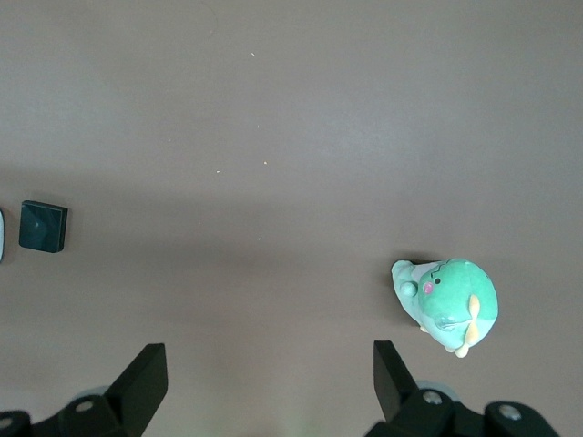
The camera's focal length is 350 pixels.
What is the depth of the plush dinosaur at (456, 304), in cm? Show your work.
Real span: about 14.4 cm
Opposite edges: (416, 264), (486, 334)
Span in the image = sqrt((486 - 416)^2 + (334 - 264)^2) = 99 px
Depth = focal length * real span / span in the image = 350 * 14.4 / 99 = 50.9 cm
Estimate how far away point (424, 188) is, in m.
0.61
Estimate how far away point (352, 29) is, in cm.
57.1
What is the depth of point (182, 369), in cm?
67.3
